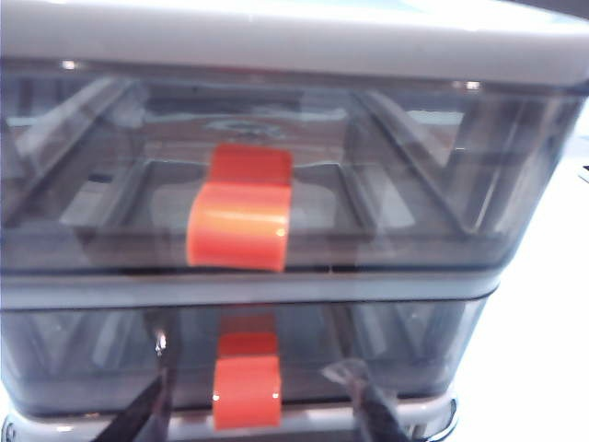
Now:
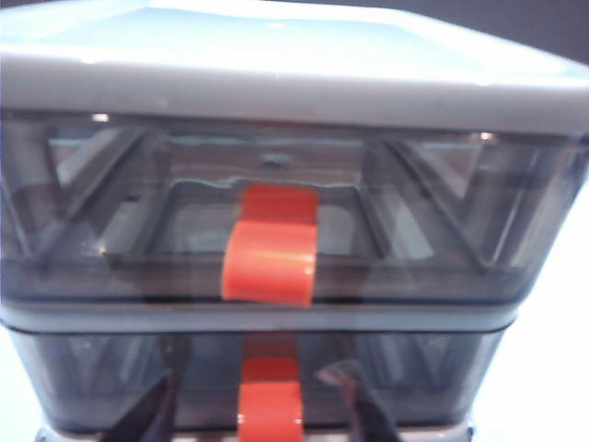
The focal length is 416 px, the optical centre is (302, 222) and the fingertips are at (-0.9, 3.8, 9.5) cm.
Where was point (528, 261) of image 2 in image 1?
[512, 225]
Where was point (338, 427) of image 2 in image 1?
[319, 402]
